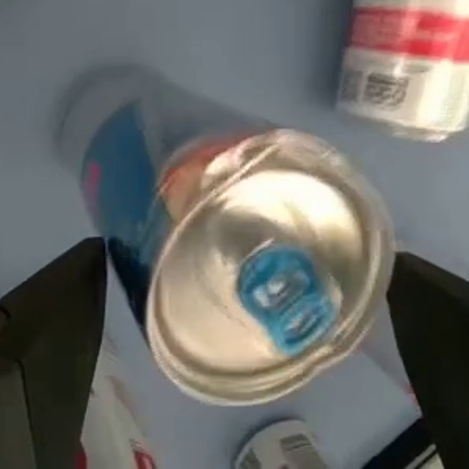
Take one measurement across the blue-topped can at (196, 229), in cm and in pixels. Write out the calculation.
Real span: about 4.9 cm
Opposite edges: (114, 266), (346, 163)
Span in the image = sqrt((346 - 114)^2 + (266 - 163)^2) = 254 px
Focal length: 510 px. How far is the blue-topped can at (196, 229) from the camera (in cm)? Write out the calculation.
Depth = focal length * real span / span in the image = 510 * 4.9 / 254 = 9.8 cm
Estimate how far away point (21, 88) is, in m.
0.19
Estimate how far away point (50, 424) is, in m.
0.07
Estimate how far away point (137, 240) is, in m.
0.09
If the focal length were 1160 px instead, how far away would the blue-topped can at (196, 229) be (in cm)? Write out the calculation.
Depth = focal length * real span / span in the image = 1160 * 4.9 / 254 = 22.4 cm
